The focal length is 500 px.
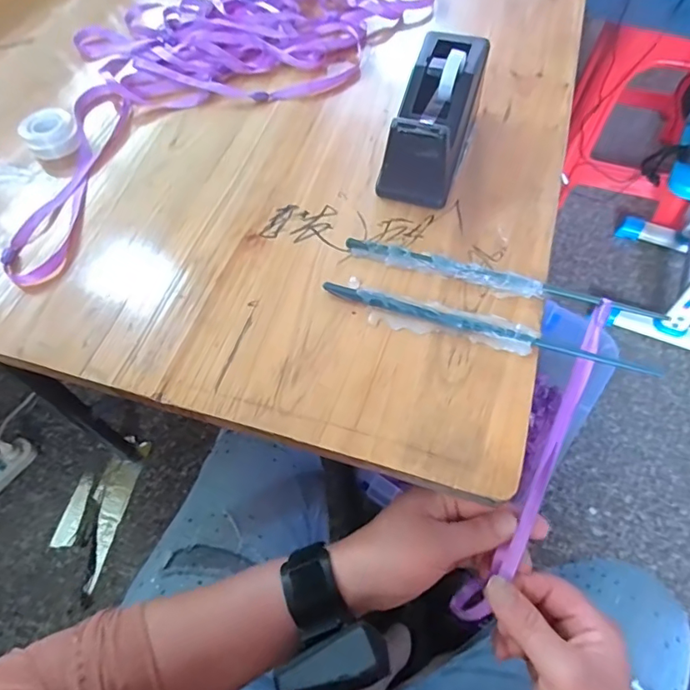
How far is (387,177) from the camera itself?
0.408m

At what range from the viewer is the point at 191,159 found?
47.0cm

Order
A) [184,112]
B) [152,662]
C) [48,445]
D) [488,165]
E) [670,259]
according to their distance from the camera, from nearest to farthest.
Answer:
[152,662] → [488,165] → [184,112] → [48,445] → [670,259]

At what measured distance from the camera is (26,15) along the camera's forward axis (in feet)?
2.036

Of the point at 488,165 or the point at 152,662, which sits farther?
the point at 488,165

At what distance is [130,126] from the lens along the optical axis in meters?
0.494

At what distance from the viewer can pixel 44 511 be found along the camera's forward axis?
1.023 meters

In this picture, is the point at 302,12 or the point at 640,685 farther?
the point at 302,12

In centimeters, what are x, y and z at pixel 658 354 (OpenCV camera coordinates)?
(72.1, 2.2, 114.3)

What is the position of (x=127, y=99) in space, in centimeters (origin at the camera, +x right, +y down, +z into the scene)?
(-22.5, -25.4, 51.5)

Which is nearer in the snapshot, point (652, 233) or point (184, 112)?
point (184, 112)

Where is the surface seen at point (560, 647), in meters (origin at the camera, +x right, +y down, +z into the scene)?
(0.128, 0.180, 0.296)

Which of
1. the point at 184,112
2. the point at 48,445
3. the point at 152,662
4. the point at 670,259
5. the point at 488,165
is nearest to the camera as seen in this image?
the point at 152,662

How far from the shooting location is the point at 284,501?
58.2 cm

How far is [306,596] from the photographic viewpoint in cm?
32.9

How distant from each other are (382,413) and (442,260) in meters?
0.134

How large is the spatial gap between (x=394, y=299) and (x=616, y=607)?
419 mm

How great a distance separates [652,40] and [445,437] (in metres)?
1.088

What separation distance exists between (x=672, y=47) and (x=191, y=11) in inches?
37.37

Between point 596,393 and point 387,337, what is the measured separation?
23.82 inches

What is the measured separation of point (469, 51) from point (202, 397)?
361mm

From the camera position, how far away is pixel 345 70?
0.539m

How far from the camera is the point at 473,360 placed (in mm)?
343
